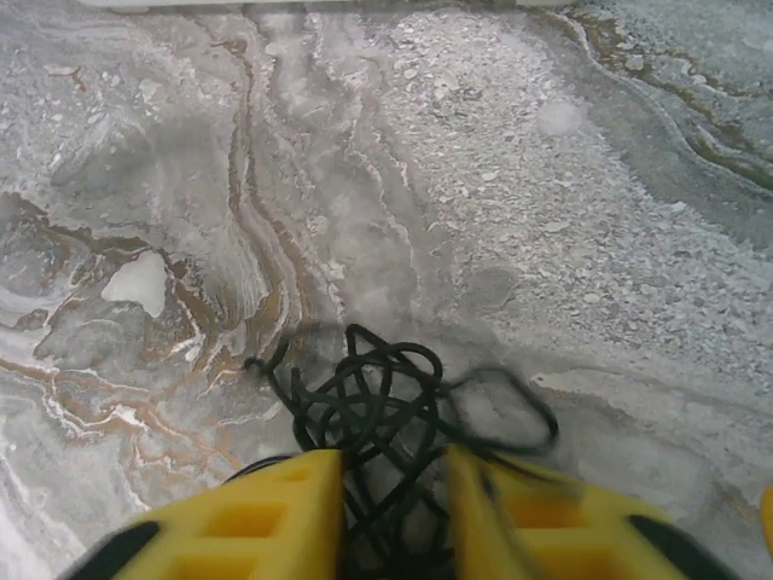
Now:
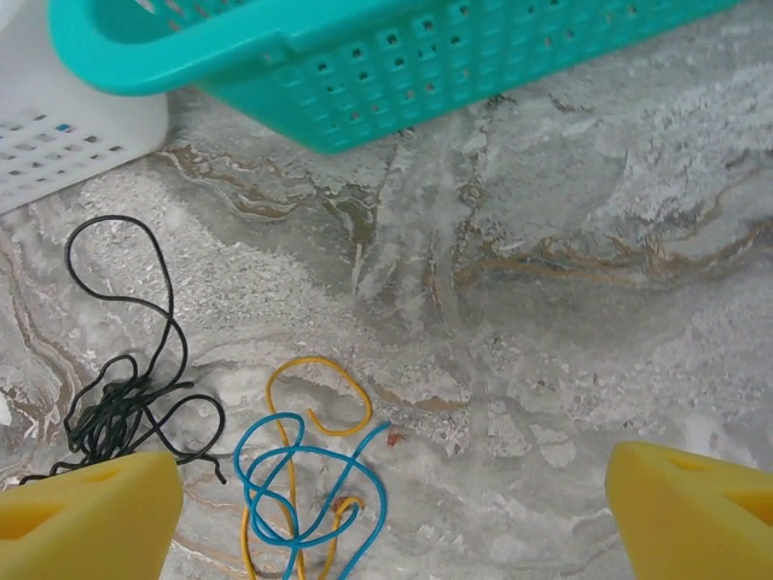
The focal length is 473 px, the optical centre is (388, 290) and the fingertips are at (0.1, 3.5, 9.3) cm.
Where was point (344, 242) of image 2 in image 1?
out of view
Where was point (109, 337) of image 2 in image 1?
[378, 257]
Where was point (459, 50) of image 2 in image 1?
out of view
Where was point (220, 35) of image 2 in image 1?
out of view
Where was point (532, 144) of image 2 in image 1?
out of view
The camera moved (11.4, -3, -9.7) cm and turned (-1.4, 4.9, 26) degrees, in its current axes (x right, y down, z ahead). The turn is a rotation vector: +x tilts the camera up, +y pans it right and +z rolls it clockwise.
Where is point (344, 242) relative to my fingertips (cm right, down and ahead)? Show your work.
Match in image 1: out of view, so can't triangulate
Estimated depth: about 20.4 cm
Right of the camera = (x - centre x) * depth / focal length = (344 - 388) * 20.4 / 473 = -1.9 cm
Down from the camera = (y - centre y) * depth / focal length = (242 - 290) * 20.4 / 473 = -2.1 cm
Offset = (right, down, depth) - fingertips = (-1.9, -2.1, 20.4) - (0.1, 3.5, 9.3) = (-2.0, -5.6, 11.1) cm
If I closed now, would that point be between the fingertips? no
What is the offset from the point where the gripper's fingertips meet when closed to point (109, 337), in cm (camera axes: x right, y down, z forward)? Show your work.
Match in image 1: (378, 257)
Lens distortion: small
Without the rotation = (378, 257) rotated by (1.4, -4.9, -26) degrees = (322, 262)
Shift in x = 322 - 109 = 213 px
Pixels from centre = 322 - 388 = -66 px
Depth = (focal length * move right - pixels from centre * move ahead) / shift = (473 * 11.4 - (-66) * (-9.7)) / 213 = (5392.2 - 640.2) / 213 = 4752 / 213 = 22.3 cm
Right of the camera = (x - centre x) * depth / focal length = (109 - 388) * 22.3 / 473 = -13.2 cm
Down from the camera = (y - centre y) * depth / focal length = (337 - 290) * 22.3 / 473 = 2.2 cm
Offset = (right, down, depth) - fingertips = (-13.2, 2.2, 22.3) - (0.1, 3.5, 9.3) = (-13.3, -1.3, 13.0) cm
If I closed now, would that point be between the fingertips? no
